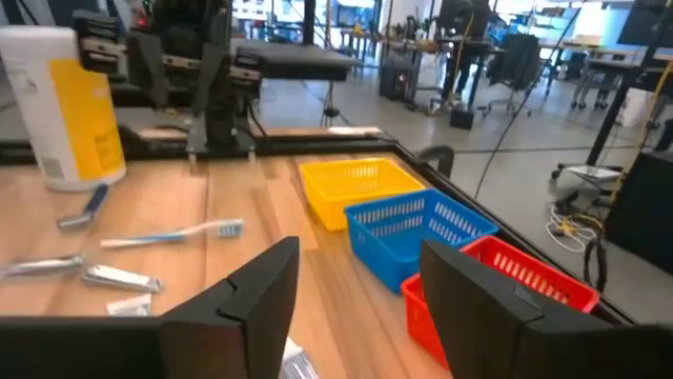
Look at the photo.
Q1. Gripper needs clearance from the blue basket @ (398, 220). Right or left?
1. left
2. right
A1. 1

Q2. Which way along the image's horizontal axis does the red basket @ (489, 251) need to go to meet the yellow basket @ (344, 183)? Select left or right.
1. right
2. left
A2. 2

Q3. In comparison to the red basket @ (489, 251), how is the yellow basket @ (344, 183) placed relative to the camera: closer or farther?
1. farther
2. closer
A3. 1

